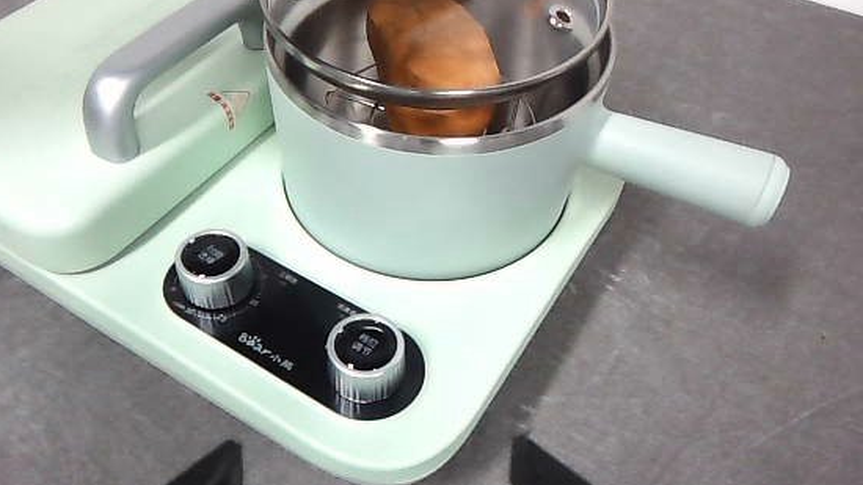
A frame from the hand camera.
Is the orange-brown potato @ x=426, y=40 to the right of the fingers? yes
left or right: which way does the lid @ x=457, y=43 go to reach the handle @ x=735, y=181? right
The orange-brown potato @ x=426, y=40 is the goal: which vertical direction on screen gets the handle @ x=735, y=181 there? up
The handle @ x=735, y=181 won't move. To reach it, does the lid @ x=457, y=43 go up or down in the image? down
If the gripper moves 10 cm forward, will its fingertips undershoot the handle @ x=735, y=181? yes
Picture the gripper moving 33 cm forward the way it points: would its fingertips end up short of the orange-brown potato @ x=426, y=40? no
